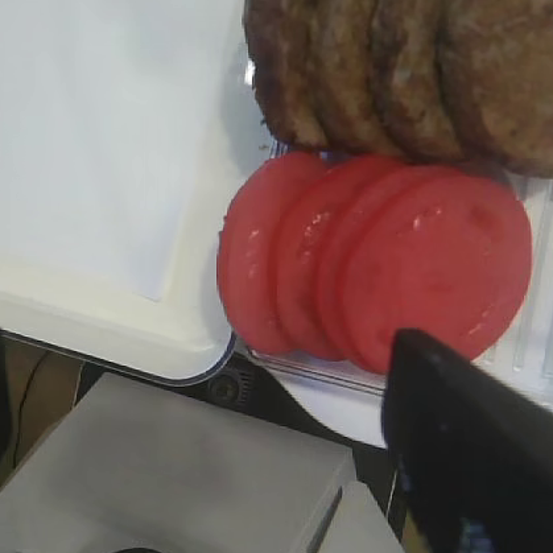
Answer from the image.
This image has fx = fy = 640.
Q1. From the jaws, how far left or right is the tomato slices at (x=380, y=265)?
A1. 6.7 cm right.

